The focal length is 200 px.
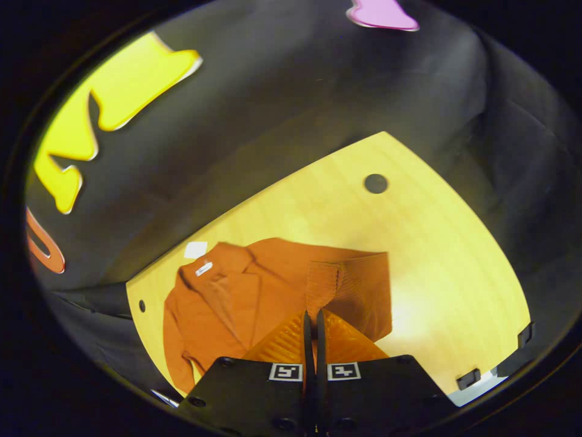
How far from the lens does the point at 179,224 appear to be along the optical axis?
0.430 metres

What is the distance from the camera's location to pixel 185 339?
35.3cm

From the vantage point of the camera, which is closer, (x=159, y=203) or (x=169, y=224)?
(x=159, y=203)

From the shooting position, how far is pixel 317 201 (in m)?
0.417

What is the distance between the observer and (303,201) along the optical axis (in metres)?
0.430

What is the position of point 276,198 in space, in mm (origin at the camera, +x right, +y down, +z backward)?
(-36, -55, -463)

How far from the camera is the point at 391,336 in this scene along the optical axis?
0.238 meters

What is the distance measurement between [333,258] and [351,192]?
0.541ft

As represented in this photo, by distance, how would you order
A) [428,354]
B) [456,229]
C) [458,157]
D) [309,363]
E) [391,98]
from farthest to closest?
[458,157] → [391,98] → [456,229] → [428,354] → [309,363]

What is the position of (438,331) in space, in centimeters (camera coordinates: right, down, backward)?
(24.5, 22.2, -20.5)

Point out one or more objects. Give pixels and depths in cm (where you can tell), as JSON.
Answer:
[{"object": "white tag", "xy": [195, 249], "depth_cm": 48.5}, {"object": "garment", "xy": [228, 298], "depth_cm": 36.9}, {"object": "table", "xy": [440, 261], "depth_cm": 26.2}, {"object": "sleeve", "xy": [350, 285]}]

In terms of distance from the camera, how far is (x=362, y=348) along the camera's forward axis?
0.076 meters

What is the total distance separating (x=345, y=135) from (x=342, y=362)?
1.538ft

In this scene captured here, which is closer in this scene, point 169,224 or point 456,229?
point 456,229

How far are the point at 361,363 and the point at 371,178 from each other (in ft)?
1.325

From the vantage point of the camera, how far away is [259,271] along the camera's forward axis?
0.370m

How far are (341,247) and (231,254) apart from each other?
0.768 ft

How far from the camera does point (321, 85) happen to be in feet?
0.837
